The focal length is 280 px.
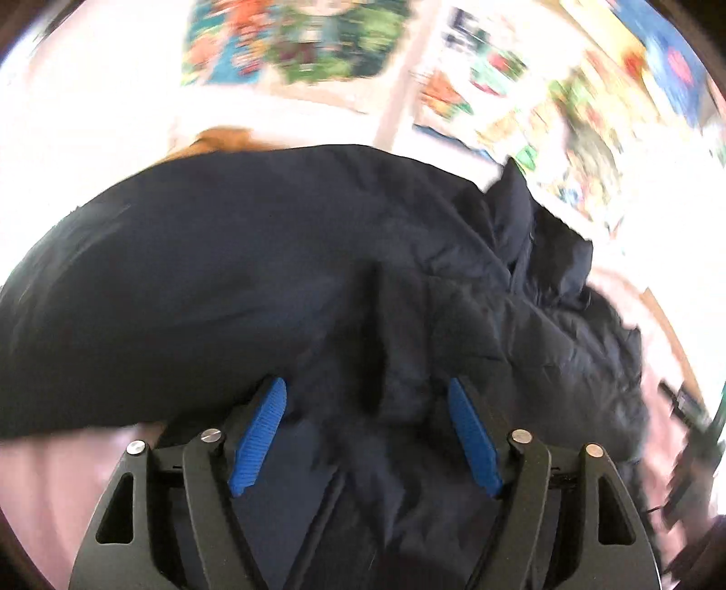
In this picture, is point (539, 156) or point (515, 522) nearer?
point (515, 522)

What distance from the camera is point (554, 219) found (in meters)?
0.295

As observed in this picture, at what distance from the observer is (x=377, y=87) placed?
0.377m

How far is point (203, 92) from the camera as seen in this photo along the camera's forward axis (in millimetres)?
389

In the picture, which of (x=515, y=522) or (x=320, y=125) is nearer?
(x=515, y=522)

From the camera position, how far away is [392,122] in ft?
1.377

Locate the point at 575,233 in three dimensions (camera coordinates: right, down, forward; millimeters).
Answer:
(279, -94, 284)

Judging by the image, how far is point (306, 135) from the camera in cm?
45.6

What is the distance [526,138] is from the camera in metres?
0.383

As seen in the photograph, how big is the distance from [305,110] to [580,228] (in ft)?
2.073

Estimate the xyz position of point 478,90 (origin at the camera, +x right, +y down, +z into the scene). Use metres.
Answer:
(0.195, -0.367, 0.341)

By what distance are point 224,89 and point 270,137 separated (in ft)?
0.532

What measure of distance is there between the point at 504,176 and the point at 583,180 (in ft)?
1.180

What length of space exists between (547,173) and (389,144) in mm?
319

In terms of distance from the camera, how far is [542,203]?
46.4 cm

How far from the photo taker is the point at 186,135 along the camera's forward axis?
0.460 metres
